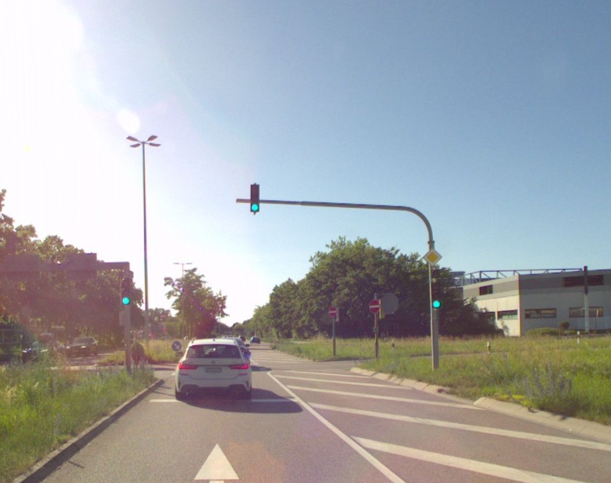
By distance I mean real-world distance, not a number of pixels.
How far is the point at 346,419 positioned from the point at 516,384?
14.1 ft

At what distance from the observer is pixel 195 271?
74802 millimetres

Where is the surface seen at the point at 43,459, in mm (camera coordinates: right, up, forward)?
(-2973, -2404, 5722)

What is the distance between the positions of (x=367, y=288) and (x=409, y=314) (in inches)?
298

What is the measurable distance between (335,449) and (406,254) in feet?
236

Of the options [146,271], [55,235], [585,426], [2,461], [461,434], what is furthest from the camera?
[55,235]

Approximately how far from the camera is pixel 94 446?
7147mm

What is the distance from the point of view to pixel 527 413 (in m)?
10.9

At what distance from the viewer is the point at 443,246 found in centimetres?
1831

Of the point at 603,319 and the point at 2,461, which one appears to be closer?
the point at 2,461

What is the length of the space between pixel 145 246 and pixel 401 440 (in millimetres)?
30612

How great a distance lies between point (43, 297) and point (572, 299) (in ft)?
205

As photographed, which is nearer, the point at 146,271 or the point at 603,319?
the point at 146,271

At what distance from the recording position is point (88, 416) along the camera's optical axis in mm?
8444

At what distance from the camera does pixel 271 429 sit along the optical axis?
28.8ft

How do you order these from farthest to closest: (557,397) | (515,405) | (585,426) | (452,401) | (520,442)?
(452,401) > (515,405) > (557,397) > (585,426) > (520,442)

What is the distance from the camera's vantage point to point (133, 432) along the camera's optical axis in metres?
8.17

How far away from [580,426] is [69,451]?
7842mm

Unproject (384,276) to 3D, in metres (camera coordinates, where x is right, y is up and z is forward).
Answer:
(9.55, -4.60, 74.79)

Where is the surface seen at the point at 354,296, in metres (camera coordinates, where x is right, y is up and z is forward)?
(6.04, -7.25, 76.38)

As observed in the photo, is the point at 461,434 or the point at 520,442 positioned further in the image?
the point at 461,434

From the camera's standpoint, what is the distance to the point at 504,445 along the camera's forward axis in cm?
788

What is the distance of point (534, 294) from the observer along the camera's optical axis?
7482 centimetres
